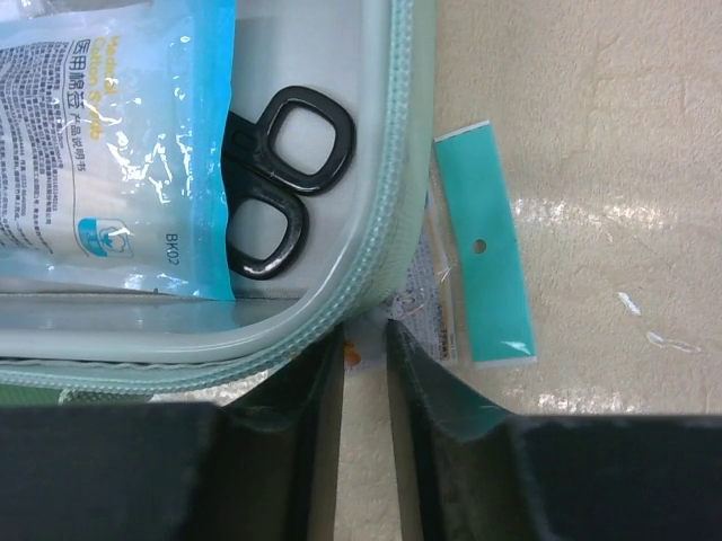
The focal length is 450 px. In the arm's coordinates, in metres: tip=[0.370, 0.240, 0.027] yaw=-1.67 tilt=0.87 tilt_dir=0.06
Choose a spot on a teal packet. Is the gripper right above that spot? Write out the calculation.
Teal packet: at (469, 166)
Going straight down, the gripper lands at: (370, 327)
Error right in the picture ≈ 0.034 m
Error up in the picture ≈ 0.057 m
Picture right, in the arm's axes = (cos(yaw), sin(yaw)) = (cos(-1.67), sin(-1.67)) = (-0.099, -0.995)
Picture up, in the arm's axes = (-sin(yaw), cos(yaw)) = (0.995, -0.099)
Move = error right * picture right + error up * picture up = 0.034 * (-0.099, -0.995) + 0.057 * (0.995, -0.099) = (0.053, -0.039) m
New position = tip + move = (0.370, 0.240) + (0.053, -0.039) = (0.423, 0.201) m
Distance to move = sqrt(0.053^2 + (-0.039)^2) = 0.066 m
Lined up (within 0.02 m)? 0.066 >= 0.02, so no
